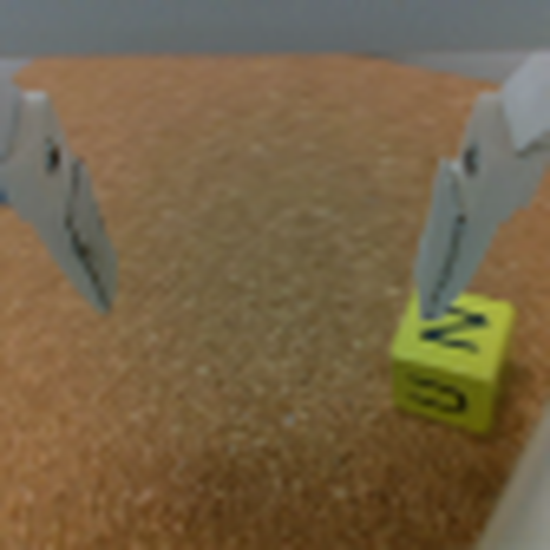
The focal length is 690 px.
distance from camera to the spot at pixel 212,441?
Answer: 26.7 cm
I'd like the distance from the camera to the spot at pixel 121,376.
Answer: 29.4 cm
Which lies at a shorter distance from the camera: the spot at pixel 317,219 or the spot at pixel 527,297?
Answer: the spot at pixel 527,297
Guess how far the spot at pixel 147,114 is from the lens.
Answer: 41.7 cm
Work out how far the spot at pixel 212,441 is from the spot at pixel 448,402.
Answer: 9.0 cm
Would you say the spot at pixel 448,402 sits under 37 cm away from the camera? True or false?
Answer: true
If you measured straight from the spot at pixel 147,114 to the spot at pixel 527,297 with a ruler, what would you get?
Answer: 24.8 cm
Is the spot at pixel 121,468 out past 60 cm from the camera? True or false?
Answer: false
